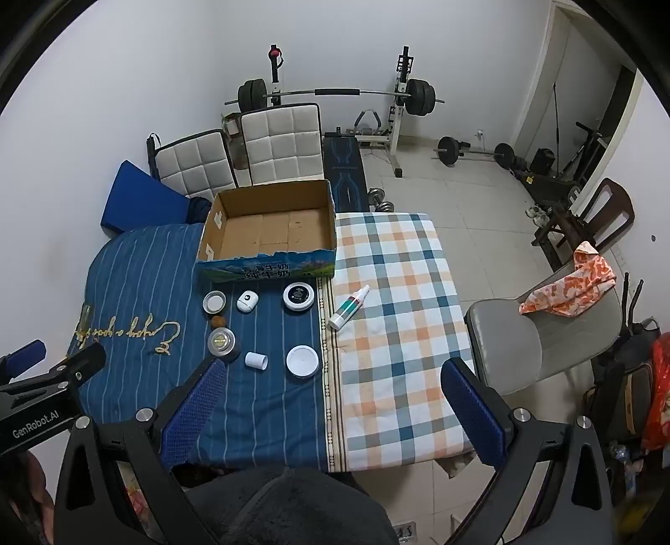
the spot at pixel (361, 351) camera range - 0.558 meters.
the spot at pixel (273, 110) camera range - 1.005 meters.
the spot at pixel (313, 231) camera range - 0.720 meters.
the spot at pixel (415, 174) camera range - 2.007 meters.
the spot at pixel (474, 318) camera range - 0.891 meters.
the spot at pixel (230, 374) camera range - 0.524 meters.
